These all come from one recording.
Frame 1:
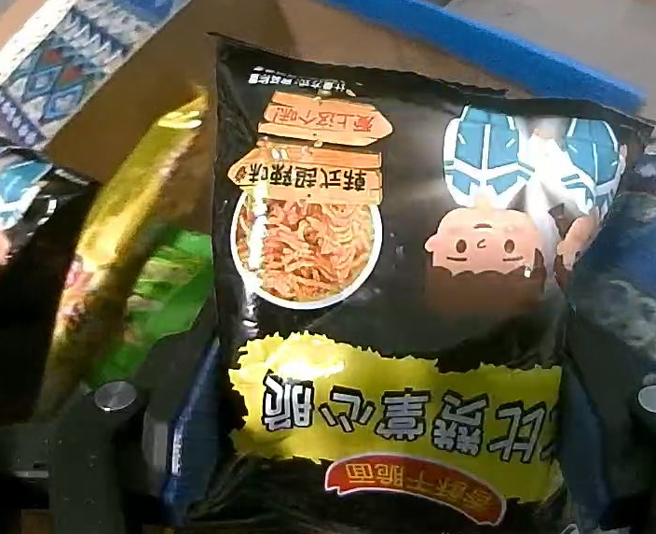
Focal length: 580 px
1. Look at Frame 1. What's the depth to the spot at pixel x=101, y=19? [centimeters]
44 cm
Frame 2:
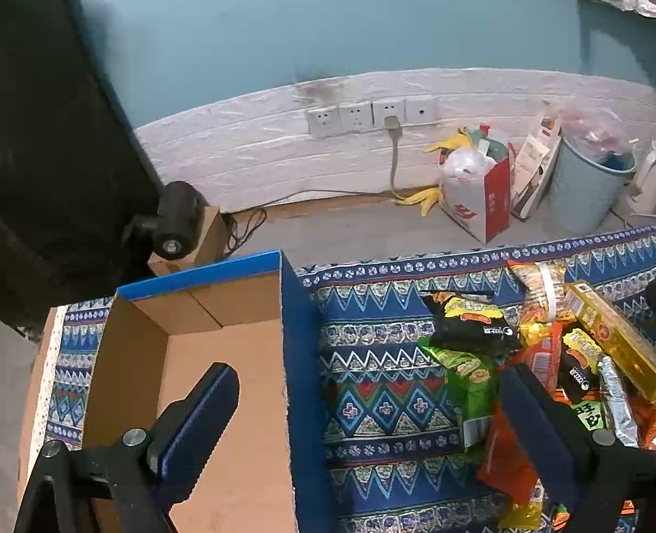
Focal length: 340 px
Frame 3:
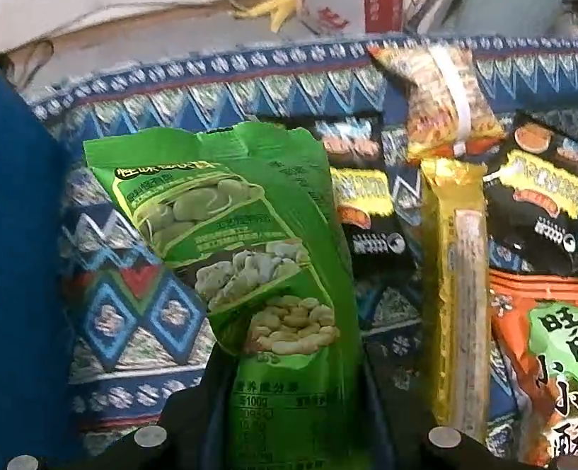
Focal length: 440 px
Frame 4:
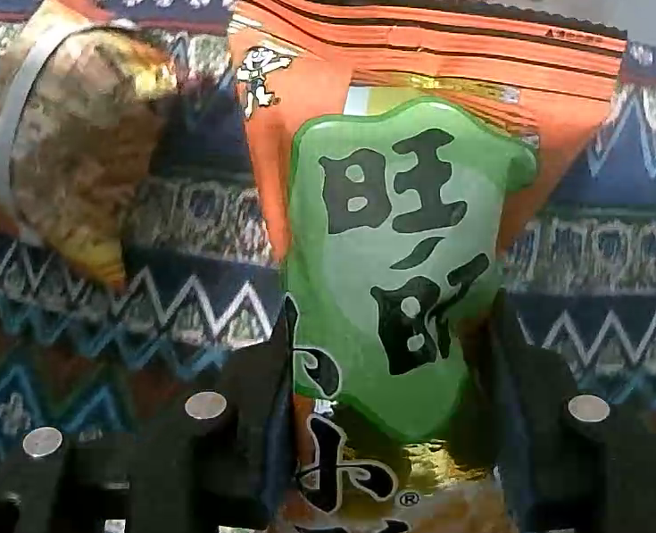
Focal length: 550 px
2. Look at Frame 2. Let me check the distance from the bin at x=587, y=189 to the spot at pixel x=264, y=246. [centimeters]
94 cm
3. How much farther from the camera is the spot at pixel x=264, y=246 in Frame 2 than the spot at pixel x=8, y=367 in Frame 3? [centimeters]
87 cm
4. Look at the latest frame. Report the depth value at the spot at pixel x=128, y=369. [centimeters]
18 cm
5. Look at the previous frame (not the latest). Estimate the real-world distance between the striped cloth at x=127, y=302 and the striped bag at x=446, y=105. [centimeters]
22 cm
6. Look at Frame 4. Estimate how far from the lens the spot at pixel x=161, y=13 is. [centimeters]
18 cm
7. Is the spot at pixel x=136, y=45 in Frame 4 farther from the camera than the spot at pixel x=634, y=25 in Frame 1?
no
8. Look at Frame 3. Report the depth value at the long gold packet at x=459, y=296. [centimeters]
22 cm
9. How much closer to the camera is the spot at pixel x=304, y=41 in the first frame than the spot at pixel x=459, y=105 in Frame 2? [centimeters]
44 cm
